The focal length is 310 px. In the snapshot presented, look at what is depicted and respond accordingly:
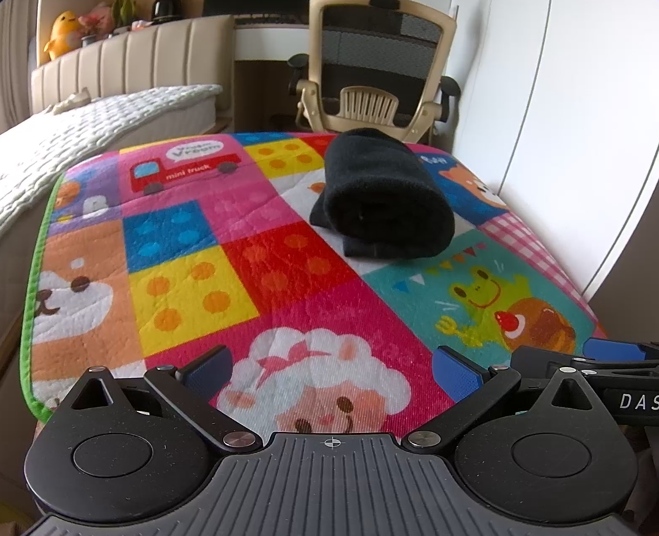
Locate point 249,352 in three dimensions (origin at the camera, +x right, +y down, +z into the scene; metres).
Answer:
(-0.055, 0.057, 0.204)

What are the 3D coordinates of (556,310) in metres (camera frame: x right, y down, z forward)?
(0.228, 0.042, 0.254)

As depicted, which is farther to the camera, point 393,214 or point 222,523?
point 393,214

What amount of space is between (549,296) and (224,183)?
0.39m

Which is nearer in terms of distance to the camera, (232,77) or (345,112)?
(345,112)

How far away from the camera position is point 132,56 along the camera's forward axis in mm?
983

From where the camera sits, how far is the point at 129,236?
277 millimetres

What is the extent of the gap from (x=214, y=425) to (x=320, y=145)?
0.46 metres

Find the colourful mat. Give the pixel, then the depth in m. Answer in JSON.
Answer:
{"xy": [263, 264], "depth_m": 0.273}

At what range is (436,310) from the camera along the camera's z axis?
253 mm

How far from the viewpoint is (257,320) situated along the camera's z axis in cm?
22.7

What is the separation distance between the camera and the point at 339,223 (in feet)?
0.91

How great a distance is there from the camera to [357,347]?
217 mm

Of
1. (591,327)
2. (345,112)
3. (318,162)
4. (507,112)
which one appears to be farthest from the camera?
(345,112)

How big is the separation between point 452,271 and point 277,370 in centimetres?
19.3

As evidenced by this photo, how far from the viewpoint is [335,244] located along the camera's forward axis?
1.001 ft

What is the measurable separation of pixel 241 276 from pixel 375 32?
36.62 inches

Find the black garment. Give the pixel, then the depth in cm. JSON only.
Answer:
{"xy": [383, 196], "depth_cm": 26.0}

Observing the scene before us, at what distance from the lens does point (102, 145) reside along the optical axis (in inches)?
21.29
